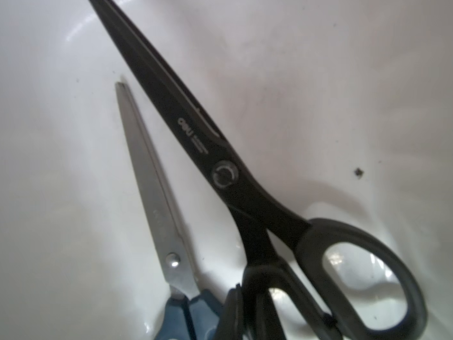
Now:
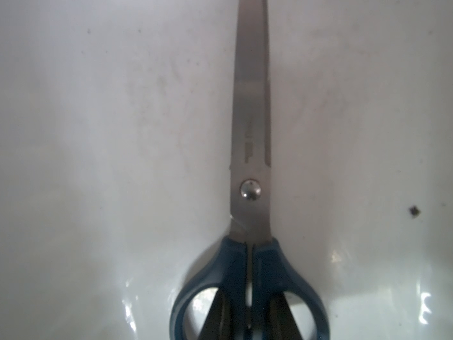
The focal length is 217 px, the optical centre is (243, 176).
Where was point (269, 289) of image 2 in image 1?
moved
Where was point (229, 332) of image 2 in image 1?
on the gripper
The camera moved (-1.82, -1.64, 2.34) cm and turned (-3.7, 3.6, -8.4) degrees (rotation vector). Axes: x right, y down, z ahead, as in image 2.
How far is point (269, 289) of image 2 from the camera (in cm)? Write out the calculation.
Match in image 1: it moved, so can't triangulate
Estimated depth ≈ 8.0 cm
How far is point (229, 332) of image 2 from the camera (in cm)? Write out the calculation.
Match in image 1: it moves with the camera, so can't triangulate
Estimated depth ≈ 6.6 cm
